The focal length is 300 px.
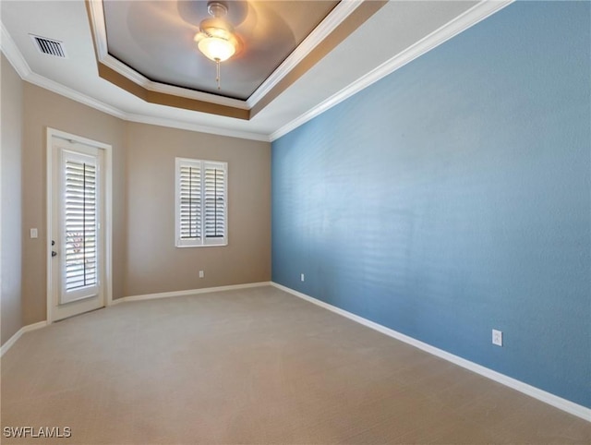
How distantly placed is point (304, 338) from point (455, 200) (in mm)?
2072

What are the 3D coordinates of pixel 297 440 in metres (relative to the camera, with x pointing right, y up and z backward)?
(0.01, -1.27, -1.76)

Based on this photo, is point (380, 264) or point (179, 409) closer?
point (179, 409)

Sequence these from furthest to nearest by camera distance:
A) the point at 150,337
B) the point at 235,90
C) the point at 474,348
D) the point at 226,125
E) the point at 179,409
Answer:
the point at 226,125
the point at 235,90
the point at 150,337
the point at 474,348
the point at 179,409

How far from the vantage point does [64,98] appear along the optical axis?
3.89 meters

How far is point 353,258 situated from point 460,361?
165 cm

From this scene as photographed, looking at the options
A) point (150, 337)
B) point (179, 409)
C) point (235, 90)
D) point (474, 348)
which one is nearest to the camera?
point (179, 409)

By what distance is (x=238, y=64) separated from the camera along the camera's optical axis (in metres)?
3.77

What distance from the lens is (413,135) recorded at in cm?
311

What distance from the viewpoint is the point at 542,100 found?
7.06 feet

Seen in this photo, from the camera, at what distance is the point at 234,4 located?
2.71m

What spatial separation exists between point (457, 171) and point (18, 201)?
4.53 metres

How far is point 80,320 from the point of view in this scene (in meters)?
3.91

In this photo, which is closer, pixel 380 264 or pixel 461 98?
pixel 461 98

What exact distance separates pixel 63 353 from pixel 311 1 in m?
4.03

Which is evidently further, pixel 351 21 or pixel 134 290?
pixel 134 290

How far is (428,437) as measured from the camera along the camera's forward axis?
5.87 feet

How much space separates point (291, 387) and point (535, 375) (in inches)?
70.0

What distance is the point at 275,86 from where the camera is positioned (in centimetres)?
416

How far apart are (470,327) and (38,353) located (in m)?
4.01

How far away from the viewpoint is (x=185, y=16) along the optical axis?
2.89 metres

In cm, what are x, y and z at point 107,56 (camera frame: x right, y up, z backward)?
(-219, 193, -352)

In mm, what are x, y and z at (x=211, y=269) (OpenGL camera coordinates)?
(-1547, -854, -5543)
